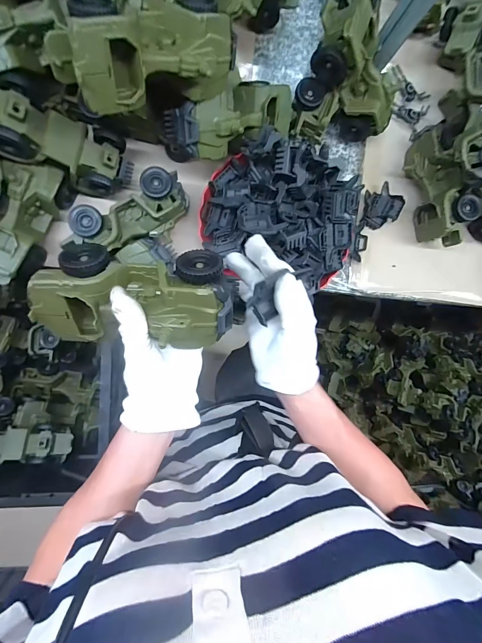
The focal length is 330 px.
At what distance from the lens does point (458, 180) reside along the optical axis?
548 millimetres

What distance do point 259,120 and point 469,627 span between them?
54.5 cm

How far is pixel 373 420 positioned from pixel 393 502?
727mm

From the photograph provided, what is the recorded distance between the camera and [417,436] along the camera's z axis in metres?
1.025

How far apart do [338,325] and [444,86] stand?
617mm

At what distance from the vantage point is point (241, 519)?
0.234 m

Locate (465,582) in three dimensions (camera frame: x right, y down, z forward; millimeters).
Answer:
(140, 162, 203)

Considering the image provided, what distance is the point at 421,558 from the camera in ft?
0.680

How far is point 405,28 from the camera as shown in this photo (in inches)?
17.34

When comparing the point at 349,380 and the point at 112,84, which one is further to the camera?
the point at 349,380

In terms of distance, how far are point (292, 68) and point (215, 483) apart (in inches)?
25.94

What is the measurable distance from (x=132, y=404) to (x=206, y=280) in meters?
0.139

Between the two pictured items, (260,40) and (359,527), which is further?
(260,40)

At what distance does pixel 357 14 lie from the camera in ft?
1.347

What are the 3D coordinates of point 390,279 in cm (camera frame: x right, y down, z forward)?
(27.1, -7.5, 58.9)

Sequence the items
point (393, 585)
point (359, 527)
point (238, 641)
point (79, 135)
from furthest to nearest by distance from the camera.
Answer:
point (79, 135)
point (359, 527)
point (393, 585)
point (238, 641)

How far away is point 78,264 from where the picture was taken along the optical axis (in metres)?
0.306

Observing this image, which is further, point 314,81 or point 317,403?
point 314,81

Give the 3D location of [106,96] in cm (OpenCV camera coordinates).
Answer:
(-13.8, -23.1, 33.4)

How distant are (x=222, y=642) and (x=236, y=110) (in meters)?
0.559

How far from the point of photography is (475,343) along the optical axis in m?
1.098

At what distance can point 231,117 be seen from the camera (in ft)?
1.384

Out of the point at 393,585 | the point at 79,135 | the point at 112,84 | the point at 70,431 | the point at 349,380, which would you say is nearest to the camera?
the point at 393,585
